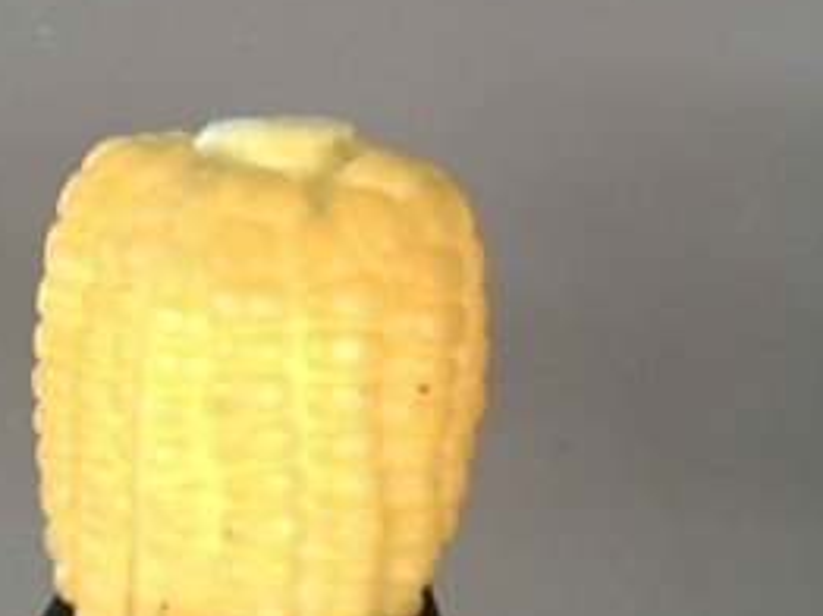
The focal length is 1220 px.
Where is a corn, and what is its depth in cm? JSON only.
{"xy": [259, 375], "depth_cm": 11.3}
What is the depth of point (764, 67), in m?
0.472
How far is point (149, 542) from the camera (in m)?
0.117
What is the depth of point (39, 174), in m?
0.509
